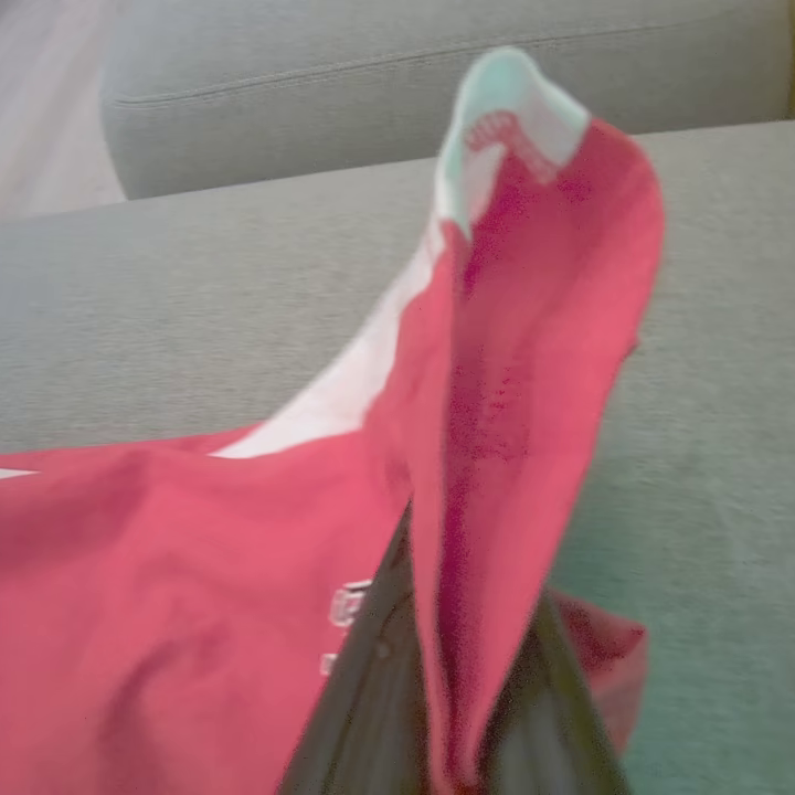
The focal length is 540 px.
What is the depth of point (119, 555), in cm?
16.9
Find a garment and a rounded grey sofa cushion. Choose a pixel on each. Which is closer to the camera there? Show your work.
Garment: pixel (45, 622), depth: about 16.3 cm
Rounded grey sofa cushion: pixel (266, 89), depth: about 40.1 cm
Comparison: 16.3 < 40.1
Closer: garment
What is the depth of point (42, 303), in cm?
26.6
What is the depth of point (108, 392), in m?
0.226
